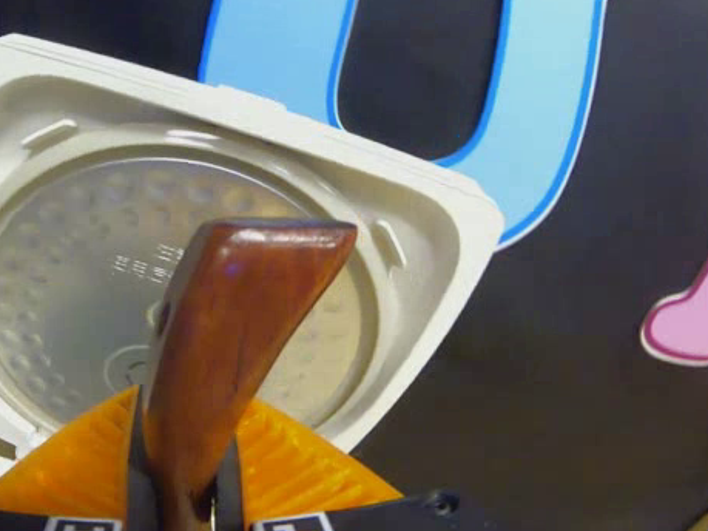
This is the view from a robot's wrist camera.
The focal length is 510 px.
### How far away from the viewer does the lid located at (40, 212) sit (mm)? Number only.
150

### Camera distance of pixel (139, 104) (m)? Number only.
0.142

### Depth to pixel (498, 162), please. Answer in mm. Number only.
314

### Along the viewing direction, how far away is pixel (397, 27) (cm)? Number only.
29.9

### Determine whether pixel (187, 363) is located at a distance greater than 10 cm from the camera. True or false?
False.

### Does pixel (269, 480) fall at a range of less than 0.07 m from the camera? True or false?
False.

